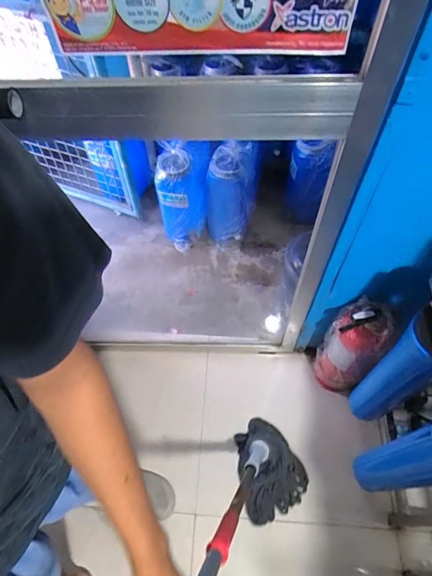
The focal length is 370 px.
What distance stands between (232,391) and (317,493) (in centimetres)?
41.1

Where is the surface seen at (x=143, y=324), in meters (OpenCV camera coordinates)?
(-0.286, 0.144, 1.463)

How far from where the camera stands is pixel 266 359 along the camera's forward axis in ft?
4.451

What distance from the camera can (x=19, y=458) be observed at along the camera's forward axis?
0.393m

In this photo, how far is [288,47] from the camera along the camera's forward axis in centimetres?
48.5

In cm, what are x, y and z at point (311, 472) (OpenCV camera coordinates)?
(30.4, 58.9, 117.8)

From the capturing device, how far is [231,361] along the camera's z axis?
1349 millimetres

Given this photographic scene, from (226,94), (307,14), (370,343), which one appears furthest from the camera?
(370,343)

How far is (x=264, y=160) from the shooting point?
147.1 cm

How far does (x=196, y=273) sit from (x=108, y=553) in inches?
40.10

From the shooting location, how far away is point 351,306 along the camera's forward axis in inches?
39.58

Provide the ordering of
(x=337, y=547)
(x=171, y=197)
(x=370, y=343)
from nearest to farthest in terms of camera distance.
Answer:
(x=370, y=343) < (x=337, y=547) < (x=171, y=197)

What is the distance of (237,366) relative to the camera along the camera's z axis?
1.350 m

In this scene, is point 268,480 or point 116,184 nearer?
point 268,480

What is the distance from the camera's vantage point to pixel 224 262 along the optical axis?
5.373 feet

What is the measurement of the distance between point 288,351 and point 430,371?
621 millimetres

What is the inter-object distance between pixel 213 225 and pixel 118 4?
1132 mm

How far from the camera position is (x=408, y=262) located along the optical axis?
2.910 ft

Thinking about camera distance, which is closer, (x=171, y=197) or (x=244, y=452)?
(x=244, y=452)

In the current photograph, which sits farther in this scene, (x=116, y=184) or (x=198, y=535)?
(x=116, y=184)

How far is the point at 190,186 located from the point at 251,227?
0.316 meters

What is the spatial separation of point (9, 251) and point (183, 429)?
3.794 feet

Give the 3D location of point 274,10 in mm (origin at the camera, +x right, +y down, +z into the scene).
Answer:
(72, -344, 457)
